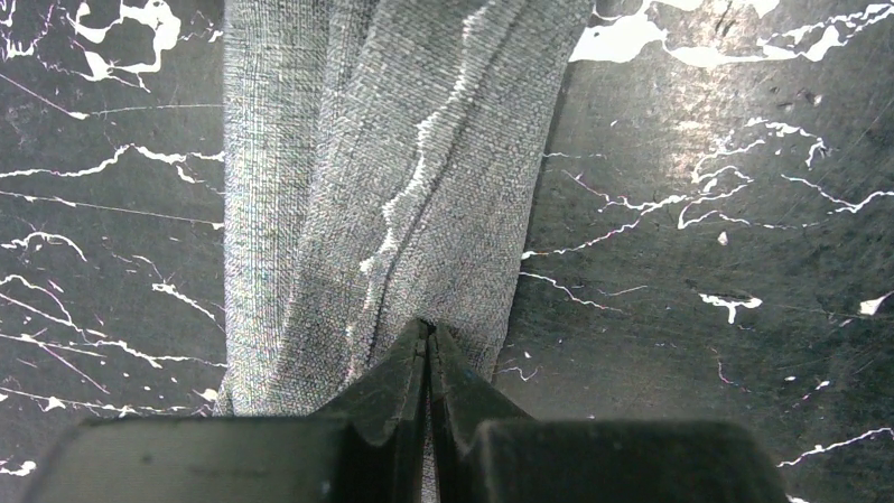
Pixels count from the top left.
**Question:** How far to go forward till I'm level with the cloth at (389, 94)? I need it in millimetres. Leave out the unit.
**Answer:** 36

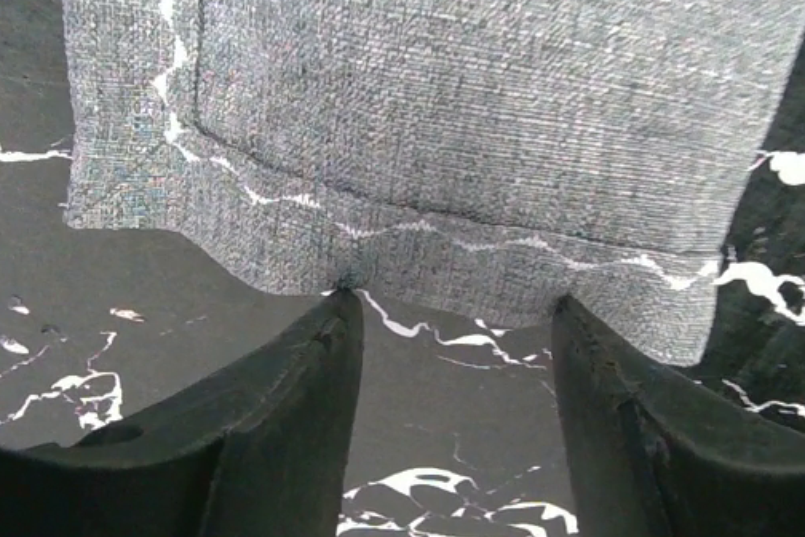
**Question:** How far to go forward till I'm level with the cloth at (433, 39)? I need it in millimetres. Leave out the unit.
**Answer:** 16

